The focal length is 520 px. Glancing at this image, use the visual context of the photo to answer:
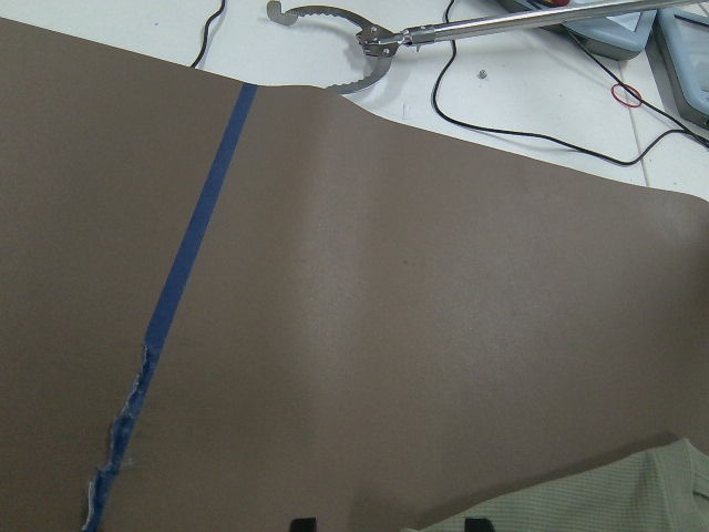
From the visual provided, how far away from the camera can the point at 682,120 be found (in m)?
0.648

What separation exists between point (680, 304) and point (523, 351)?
129 millimetres

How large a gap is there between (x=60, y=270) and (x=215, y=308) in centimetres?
7.8

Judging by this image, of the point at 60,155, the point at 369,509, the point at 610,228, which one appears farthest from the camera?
the point at 610,228

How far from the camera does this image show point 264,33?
55.1 centimetres

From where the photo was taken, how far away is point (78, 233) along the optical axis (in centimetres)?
27.0

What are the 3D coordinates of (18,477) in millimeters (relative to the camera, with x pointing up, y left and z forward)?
(-85, 137, 208)

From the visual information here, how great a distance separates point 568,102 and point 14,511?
64.0 centimetres

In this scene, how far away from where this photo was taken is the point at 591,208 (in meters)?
0.364

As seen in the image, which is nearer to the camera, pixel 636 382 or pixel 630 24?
pixel 636 382

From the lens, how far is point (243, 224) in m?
0.295

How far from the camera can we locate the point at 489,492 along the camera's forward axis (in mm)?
246

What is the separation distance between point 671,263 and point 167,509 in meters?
0.343

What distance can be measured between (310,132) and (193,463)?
21.6 centimetres

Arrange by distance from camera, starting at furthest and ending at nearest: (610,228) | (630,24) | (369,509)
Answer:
1. (630,24)
2. (610,228)
3. (369,509)

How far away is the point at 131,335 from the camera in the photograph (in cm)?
24.8

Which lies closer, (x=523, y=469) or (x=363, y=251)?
(x=523, y=469)

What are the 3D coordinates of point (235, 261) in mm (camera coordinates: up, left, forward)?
(4, 65, 281)

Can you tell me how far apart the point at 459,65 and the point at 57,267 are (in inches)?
19.71

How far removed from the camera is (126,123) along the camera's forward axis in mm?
314

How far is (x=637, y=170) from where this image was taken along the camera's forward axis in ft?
1.883

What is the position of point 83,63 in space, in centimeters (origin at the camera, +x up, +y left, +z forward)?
(13.3, 17.6, 33.2)

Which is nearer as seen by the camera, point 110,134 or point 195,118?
point 110,134
